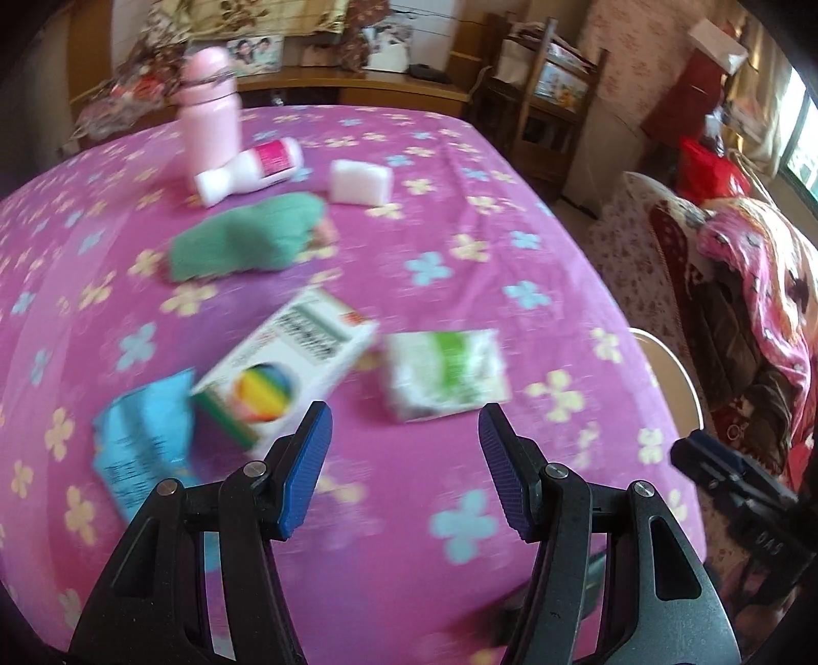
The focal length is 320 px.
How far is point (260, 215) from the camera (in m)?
0.198
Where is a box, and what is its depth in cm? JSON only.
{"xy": [286, 373], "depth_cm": 15.8}
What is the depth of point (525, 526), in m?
0.064
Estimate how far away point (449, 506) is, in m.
0.159
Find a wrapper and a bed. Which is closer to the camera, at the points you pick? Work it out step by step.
Wrapper: at (447, 373), depth: about 18.8 cm
Bed: at (460, 287), depth: about 26.0 cm
Comparison: 18.8 < 26.0
Closer: wrapper
